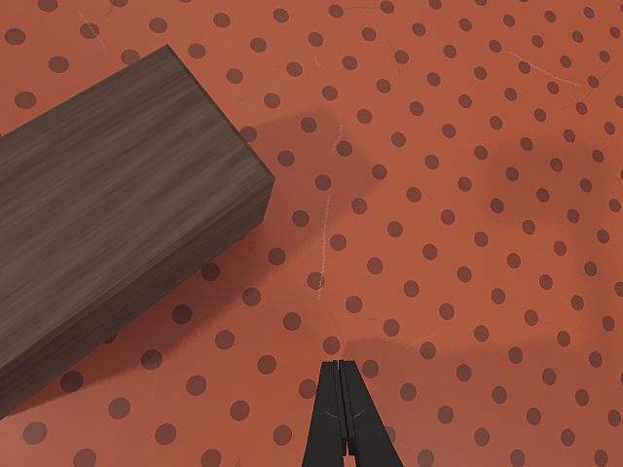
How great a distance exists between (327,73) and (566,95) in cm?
13.3

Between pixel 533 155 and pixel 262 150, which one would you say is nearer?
pixel 262 150

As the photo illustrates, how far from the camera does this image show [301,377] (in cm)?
14.4

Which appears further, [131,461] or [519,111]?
[519,111]

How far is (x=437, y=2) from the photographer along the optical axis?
18.6 cm

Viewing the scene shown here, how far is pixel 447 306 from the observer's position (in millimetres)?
161

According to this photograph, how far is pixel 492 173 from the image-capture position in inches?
6.93

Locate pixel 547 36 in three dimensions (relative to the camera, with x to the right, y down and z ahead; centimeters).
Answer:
(13.1, -10.9, 19.6)

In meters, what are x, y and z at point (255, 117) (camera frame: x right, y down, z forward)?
(-0.025, -0.052, 0.158)

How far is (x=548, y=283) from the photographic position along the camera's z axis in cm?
17.2

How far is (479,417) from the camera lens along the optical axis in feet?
0.51

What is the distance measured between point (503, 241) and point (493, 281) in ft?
0.07

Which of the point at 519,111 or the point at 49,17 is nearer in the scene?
the point at 49,17

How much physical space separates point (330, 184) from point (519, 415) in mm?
134

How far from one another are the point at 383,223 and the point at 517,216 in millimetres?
71

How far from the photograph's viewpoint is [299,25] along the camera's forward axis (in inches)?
6.63

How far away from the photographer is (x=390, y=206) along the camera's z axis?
0.535ft
